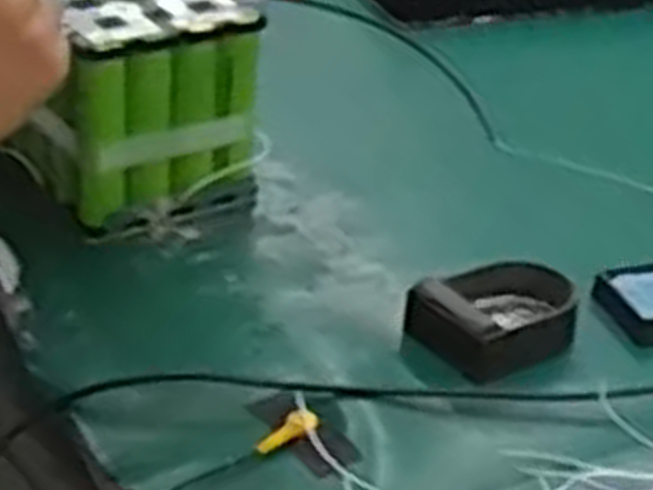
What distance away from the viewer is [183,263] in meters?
0.894

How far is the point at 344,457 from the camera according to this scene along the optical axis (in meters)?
0.718

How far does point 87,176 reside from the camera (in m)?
0.886

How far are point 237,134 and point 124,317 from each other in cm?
17.6

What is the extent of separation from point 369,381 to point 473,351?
74 mm

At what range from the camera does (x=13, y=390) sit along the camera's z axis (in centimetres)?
108.6

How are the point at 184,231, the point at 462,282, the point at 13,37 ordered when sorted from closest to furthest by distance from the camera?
the point at 13,37 → the point at 462,282 → the point at 184,231

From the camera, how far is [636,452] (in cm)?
71.9

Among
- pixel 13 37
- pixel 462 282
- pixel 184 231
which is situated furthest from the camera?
pixel 184 231

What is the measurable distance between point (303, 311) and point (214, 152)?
0.505 feet

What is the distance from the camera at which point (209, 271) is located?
0.888 m

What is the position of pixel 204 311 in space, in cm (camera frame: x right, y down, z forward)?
(-7.6, 4.2, 84.6)

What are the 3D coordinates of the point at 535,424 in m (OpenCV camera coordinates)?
(0.117, 0.101, 0.739)

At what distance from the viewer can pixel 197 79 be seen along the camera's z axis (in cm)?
91.5

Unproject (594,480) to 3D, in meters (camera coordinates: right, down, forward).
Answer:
(0.140, 0.124, 0.689)

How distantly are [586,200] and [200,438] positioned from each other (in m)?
0.425

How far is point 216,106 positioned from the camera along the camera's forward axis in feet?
3.091

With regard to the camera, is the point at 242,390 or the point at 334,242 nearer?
the point at 242,390

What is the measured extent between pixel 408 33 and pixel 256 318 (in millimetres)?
514

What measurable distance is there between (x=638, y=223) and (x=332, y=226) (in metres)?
0.250

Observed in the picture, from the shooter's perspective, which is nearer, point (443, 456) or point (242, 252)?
point (443, 456)

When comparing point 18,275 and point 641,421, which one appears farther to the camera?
point 18,275

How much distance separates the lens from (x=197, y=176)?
939 mm
